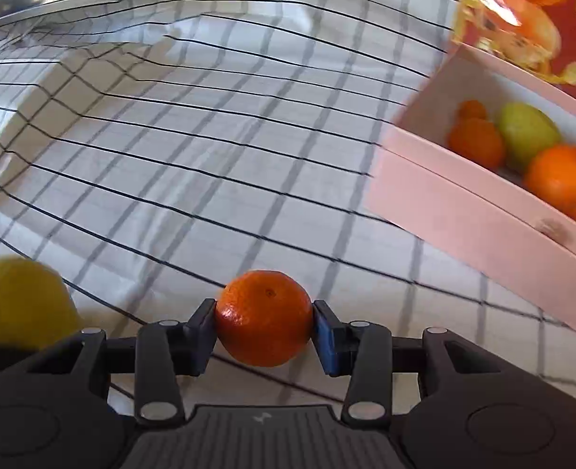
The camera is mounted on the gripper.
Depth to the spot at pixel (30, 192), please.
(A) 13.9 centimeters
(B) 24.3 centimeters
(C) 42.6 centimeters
(B) 24.3 centimeters
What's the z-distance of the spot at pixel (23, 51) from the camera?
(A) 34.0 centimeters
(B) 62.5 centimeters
(A) 34.0 centimeters
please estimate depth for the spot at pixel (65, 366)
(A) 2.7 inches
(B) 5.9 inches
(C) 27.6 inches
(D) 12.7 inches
(A) 2.7 inches
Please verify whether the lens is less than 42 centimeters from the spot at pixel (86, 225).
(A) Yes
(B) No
(A) Yes
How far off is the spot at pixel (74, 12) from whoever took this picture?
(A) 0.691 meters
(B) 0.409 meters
(B) 0.409 meters
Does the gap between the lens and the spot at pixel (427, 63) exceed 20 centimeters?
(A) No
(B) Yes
(B) Yes
